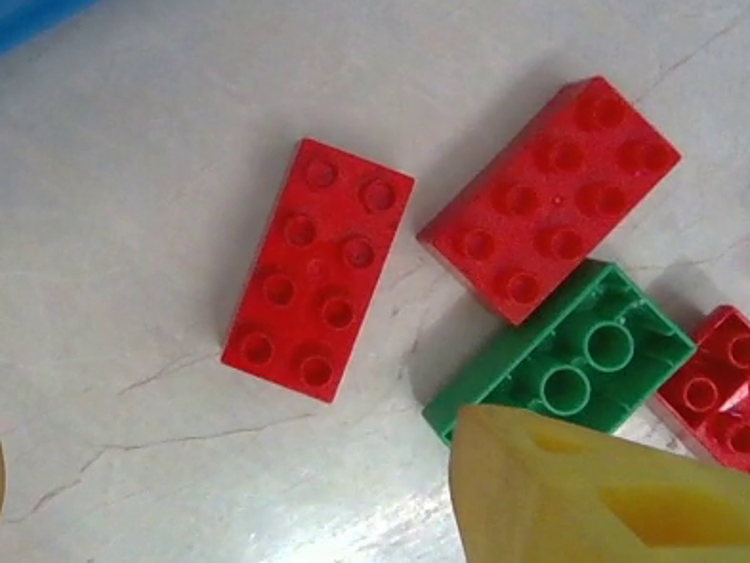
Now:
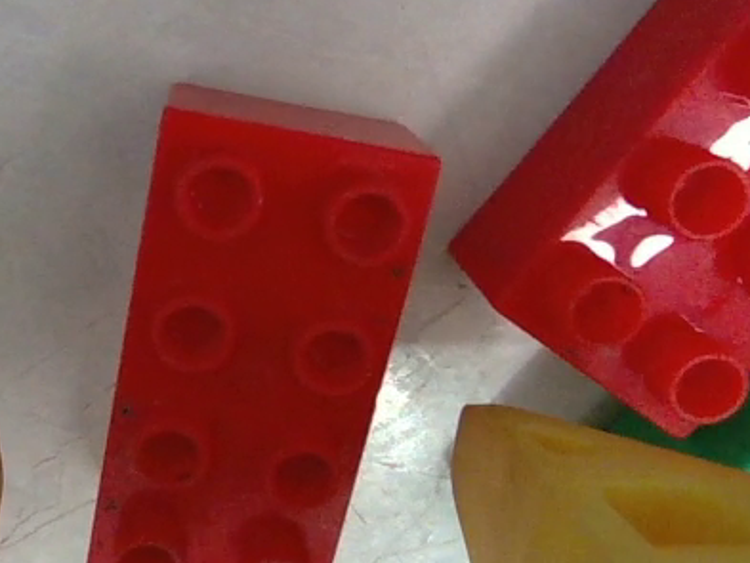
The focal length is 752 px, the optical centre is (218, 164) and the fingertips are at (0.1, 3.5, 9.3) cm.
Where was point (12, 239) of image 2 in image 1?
[205, 198]
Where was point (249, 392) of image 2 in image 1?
[319, 265]
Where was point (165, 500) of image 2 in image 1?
[268, 322]
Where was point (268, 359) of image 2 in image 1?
[330, 250]
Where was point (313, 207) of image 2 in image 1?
[359, 185]
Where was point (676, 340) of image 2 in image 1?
[508, 267]
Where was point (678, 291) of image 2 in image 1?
[512, 246]
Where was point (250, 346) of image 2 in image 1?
[324, 242]
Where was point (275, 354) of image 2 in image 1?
[334, 248]
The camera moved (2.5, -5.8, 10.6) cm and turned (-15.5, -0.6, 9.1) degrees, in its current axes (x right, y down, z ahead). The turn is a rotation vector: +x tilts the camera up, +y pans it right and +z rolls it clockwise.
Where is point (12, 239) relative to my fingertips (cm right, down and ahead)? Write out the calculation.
In image 1: (205, 198)
Lens distortion: small
Corrected for the turn = (205, 198) rotated by (15.5, 0.6, -9.1) degrees = (202, -6)
Shift in y = -6 - 239 = -245 px
Pixels from centre = -6 - 164 = -170 px
Depth = (focal length * move down - pixels from centre * move ahead) / shift = (752 * (-5.8) - (-170) * 10.6) / (-245) = (-4361.6 - (-1802)) / (-245) = -2559.6 / (-245) = 10.4 cm
Right of the camera = (x - centre x) * depth / focal length = (12 - 218) * 10.4 / 752 = -2.8 cm
Down from the camera = (y - centre y) * depth / focal length = (239 - 164) * 10.4 / 752 = 1.0 cm
From the fingertips = (right, down, depth) - fingertips = (-2.8, 1.0, 10.4) - (0.1, 3.5, 9.3) = (-2.9, -2.5, 1.1) cm
Would the fingertips close on that exact spot? no
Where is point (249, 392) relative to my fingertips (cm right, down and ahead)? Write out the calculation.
In image 1: (319, 265)
Lens distortion: small
Corrected for the turn = (319, 265) rotated by (15.5, 0.6, -9.1) degrees = (326, 43)
Shift in y = 43 - 392 = -349 px
Pixels from centre = 43 - 164 = -121 px
Depth = (focal length * move down - pixels from centre * move ahead) / shift = (752 * (-5.8) - (-121) * 10.6) / (-349) = (-4361.6 - (-1282.6)) / (-349) = -3079 / (-349) = 8.8 cm
Right of the camera = (x - centre x) * depth / focal length = (249 - 218) * 8.8 / 752 = 0.4 cm
Down from the camera = (y - centre y) * depth / focal length = (392 - 164) * 8.8 / 752 = 2.7 cm
From the fingertips = (right, down, depth) - fingertips = (0.4, 2.7, 8.8) - (0.1, 3.5, 9.3) = (0.3, -0.8, -0.5) cm
Would the fingertips close on that exact spot? yes
